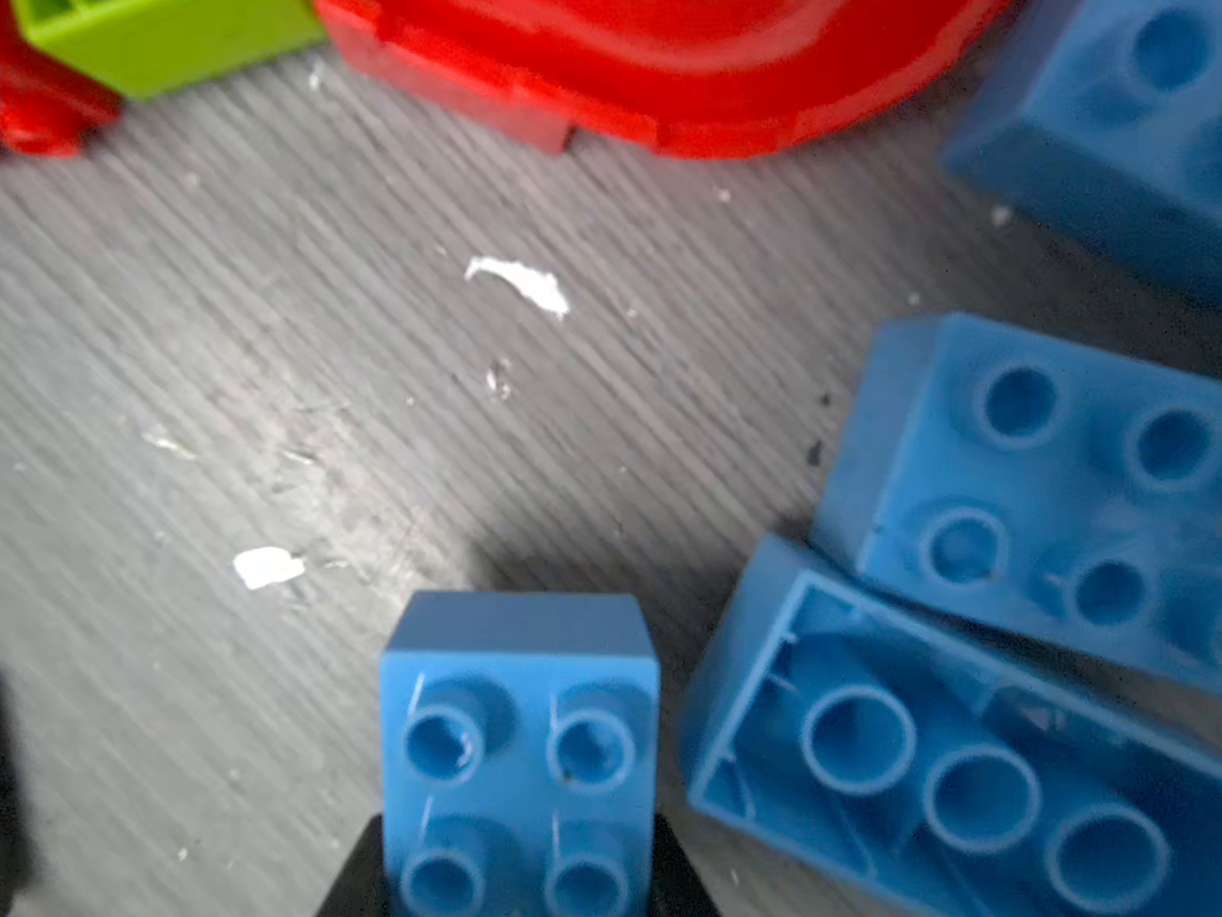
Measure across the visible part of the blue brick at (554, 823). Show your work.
Real size ≈ 3.0 cm
Endpoints: (383, 821), (651, 825)
Apparent size = √((651 - 383)² + (825 - 821)²) = 268 px
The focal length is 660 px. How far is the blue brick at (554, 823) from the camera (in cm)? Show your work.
Depth = focal length × real size / apparent size = 660 × 3.0 / 268 = 7.4 cm
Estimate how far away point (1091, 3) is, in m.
0.067
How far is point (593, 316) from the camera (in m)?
0.098
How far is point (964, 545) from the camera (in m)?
0.078
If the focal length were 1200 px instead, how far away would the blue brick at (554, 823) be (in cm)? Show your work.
Depth = focal length × real size / apparent size = 1200 × 3.0 / 268 = 13.4 cm
